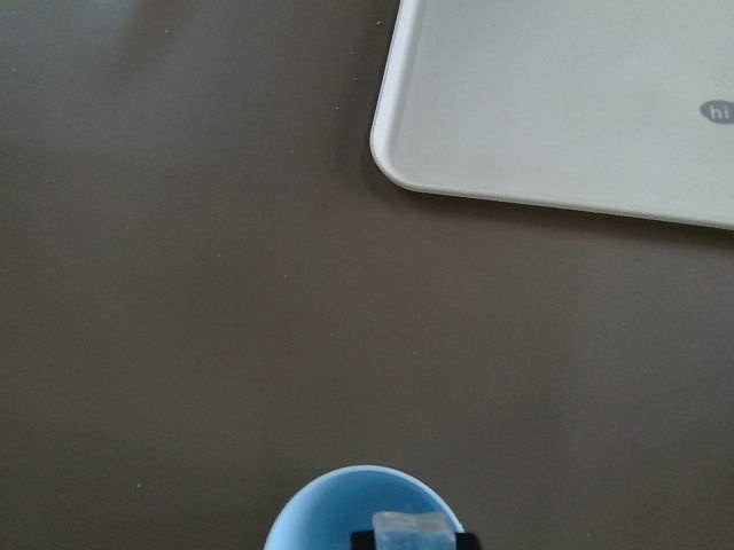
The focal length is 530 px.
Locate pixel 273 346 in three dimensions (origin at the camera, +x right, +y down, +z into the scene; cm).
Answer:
(-5.4, 4.2, 30.0)

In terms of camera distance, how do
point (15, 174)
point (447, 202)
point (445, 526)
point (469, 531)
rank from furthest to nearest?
point (15, 174) → point (447, 202) → point (469, 531) → point (445, 526)

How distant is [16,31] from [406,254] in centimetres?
35.5

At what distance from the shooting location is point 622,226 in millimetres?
297

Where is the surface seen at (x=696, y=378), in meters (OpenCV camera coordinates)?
(0.166, 0.053, 0.267)

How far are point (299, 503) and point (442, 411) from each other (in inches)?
4.06

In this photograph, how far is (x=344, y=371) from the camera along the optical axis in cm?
29.1

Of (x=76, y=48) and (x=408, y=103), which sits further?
(x=76, y=48)

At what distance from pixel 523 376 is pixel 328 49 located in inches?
9.75

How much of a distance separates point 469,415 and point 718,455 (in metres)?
0.119

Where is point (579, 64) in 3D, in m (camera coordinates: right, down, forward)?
(0.132, -0.131, 0.331)

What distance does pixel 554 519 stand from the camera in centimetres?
25.6

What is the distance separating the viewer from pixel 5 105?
38.2 centimetres

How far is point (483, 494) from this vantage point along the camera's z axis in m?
0.263

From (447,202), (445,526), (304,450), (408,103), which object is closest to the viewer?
(445,526)

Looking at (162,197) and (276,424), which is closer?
(276,424)

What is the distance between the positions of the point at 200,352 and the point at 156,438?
51 mm

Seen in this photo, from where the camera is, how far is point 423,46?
351 mm

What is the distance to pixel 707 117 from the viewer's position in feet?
1.016

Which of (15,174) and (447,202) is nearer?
(447,202)

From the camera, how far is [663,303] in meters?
0.281

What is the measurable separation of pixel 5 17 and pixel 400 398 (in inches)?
16.63

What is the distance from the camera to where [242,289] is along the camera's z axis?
314 millimetres
